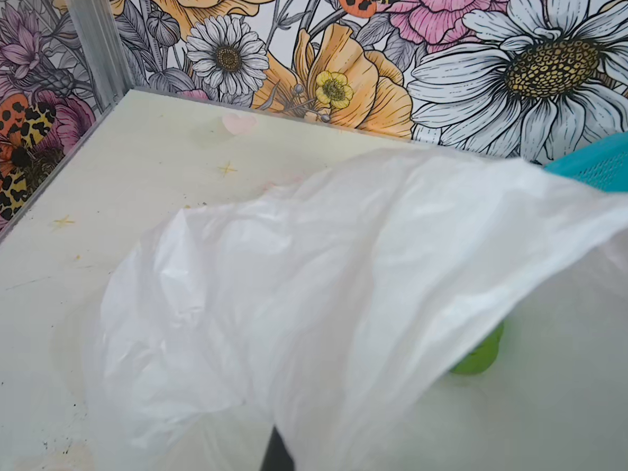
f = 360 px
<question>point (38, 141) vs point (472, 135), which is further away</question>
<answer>Point (472, 135).</answer>
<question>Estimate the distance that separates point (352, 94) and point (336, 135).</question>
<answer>63 millimetres.</answer>
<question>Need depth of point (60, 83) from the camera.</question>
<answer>473 millimetres.</answer>
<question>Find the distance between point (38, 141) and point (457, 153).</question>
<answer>598 millimetres.</answer>
